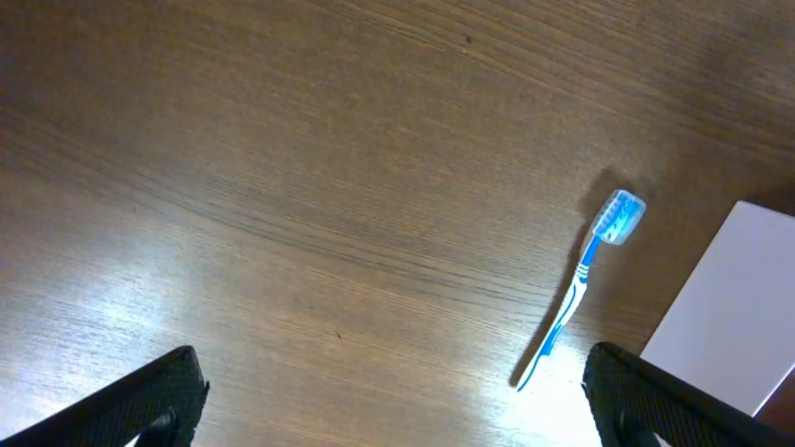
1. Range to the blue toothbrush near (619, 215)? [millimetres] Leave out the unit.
277
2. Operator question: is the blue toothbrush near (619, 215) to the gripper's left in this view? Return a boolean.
False
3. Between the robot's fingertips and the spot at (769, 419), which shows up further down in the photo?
The spot at (769, 419)
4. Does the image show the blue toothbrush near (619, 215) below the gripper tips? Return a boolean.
False
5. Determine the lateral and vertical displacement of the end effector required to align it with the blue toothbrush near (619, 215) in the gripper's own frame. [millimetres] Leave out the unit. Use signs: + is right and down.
[153, 44]
